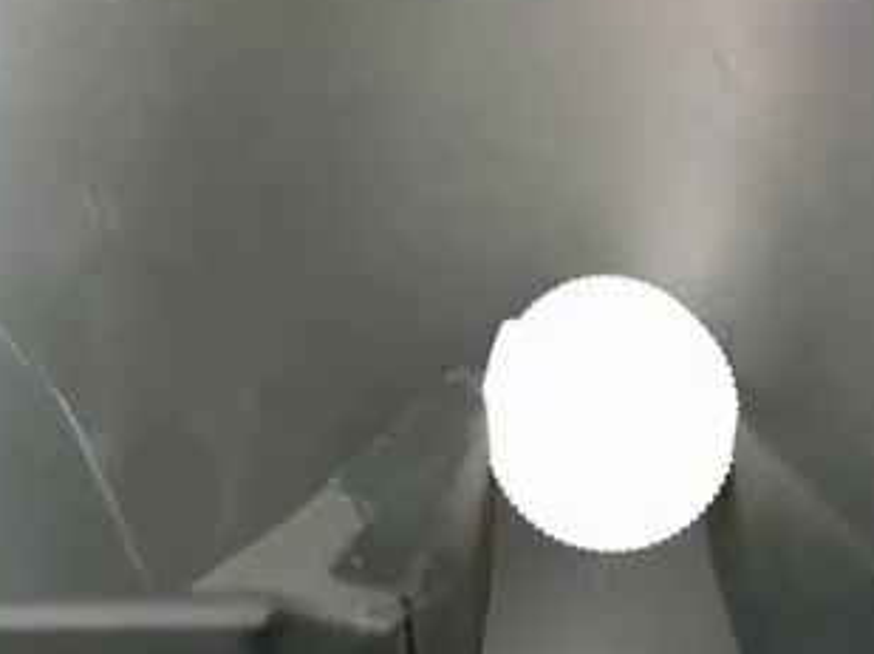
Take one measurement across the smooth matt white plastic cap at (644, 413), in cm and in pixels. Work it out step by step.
Real size ≈ 2.5 cm
Edges: (487, 413), (736, 413)
Size in pixels = 736 − 487 = 249 px
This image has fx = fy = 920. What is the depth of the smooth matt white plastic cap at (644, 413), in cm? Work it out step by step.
Distance from the camera = focal length × real size / size in pixels = 920 × 2.5 / 249 = 9.2 cm
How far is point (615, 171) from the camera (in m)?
0.188
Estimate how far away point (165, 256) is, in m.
0.191
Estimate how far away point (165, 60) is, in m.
0.195
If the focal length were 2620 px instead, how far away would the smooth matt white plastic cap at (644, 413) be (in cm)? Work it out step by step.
Distance from the camera = focal length × real size / size in pixels = 2620 × 2.5 / 249 = 26.3 cm
